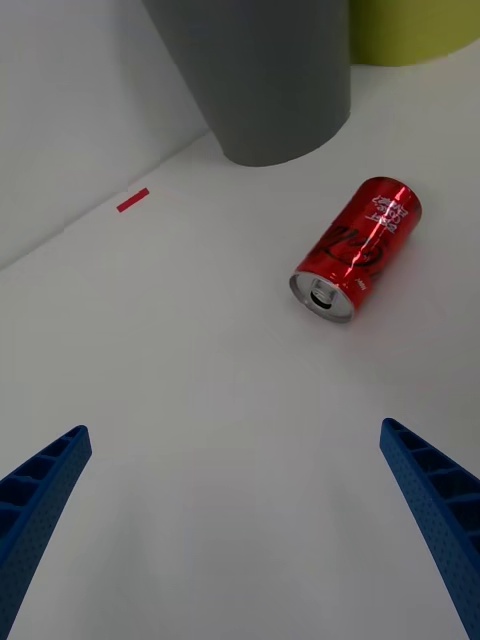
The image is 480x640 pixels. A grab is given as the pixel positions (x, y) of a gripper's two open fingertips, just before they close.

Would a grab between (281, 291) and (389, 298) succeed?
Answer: Yes

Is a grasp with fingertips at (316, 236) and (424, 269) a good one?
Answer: Yes

